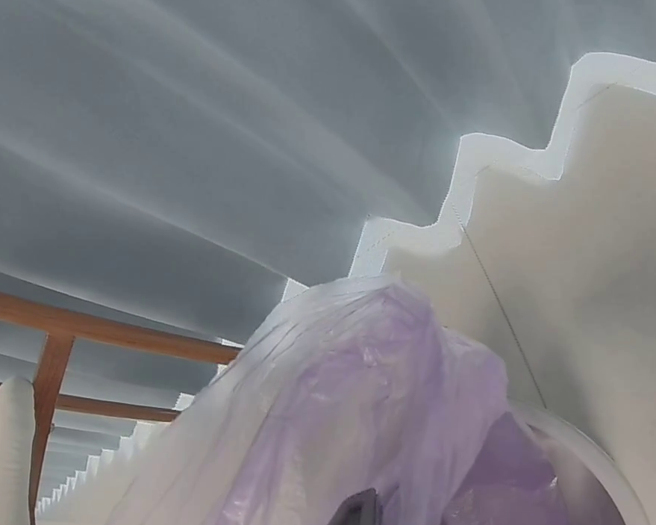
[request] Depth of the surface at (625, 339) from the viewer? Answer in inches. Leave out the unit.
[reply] 13.1
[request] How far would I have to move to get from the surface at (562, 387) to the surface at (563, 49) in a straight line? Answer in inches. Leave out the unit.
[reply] 17.5
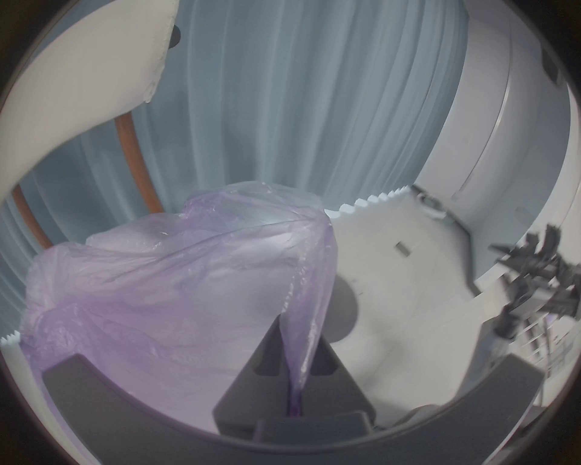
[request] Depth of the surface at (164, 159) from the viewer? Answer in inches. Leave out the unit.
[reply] 14.9
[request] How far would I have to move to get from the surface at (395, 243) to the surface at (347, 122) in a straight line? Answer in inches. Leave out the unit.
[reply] 35.8
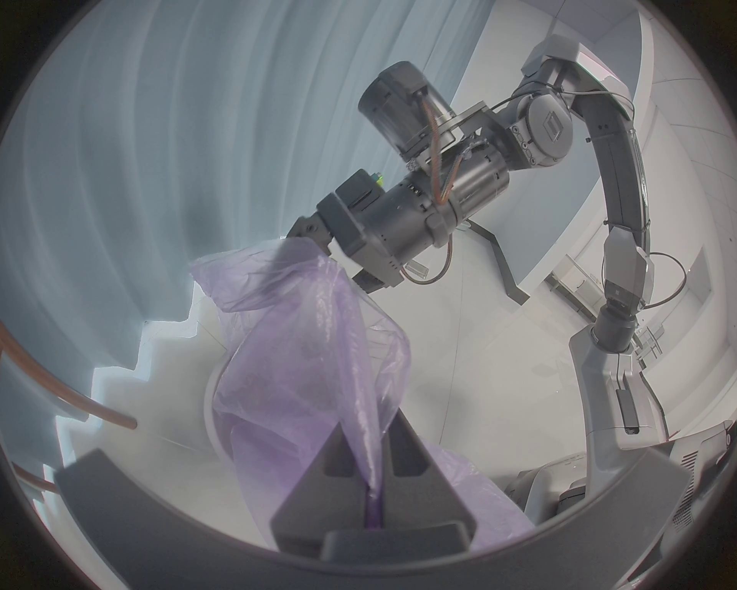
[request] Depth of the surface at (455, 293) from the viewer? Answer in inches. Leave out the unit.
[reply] 40.4
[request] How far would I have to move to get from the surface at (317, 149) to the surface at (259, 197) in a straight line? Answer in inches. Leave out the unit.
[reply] 10.4
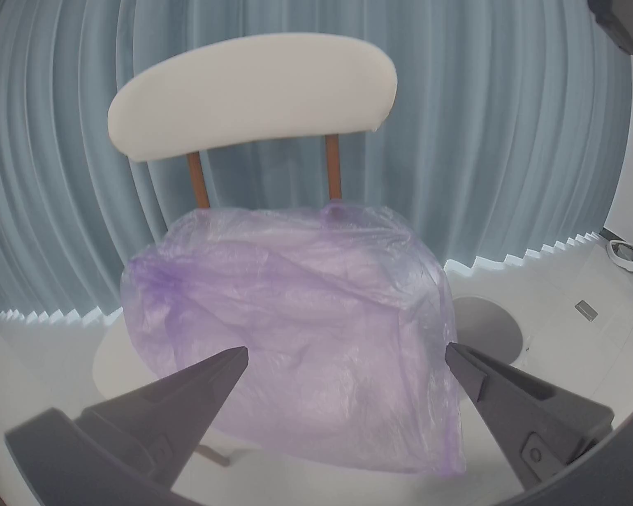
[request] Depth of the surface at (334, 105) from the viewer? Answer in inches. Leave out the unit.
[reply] 12.2
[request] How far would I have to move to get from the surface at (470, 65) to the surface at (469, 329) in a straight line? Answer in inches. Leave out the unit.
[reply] 33.5
